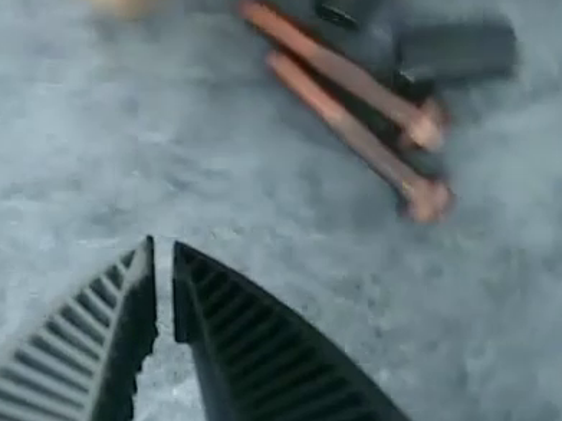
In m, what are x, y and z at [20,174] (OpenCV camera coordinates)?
(-0.090, -0.012, 0.219)

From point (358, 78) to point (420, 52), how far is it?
0.02 meters

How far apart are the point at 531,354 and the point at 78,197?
15.9 cm

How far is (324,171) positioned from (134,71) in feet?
0.24

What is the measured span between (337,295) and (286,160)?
48 millimetres

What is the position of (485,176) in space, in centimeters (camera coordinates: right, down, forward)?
(6.5, -1.1, 21.3)

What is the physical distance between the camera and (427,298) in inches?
8.64

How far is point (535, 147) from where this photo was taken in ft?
0.69

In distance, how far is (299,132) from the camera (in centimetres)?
21.6

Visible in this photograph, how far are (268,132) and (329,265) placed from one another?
49 millimetres

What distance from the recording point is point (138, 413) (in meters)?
0.23

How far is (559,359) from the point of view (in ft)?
0.72

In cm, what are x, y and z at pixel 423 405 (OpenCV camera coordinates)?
(4.7, 6.5, 22.5)

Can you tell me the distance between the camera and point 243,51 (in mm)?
213

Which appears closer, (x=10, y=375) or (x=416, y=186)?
(x=10, y=375)

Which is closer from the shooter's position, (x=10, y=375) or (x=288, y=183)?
(x=10, y=375)

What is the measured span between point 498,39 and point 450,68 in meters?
0.02

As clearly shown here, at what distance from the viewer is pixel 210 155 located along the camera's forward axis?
0.22 meters

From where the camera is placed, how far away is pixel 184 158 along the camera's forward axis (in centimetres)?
21.7

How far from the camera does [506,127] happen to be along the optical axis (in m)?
0.21

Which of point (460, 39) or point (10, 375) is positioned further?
point (460, 39)
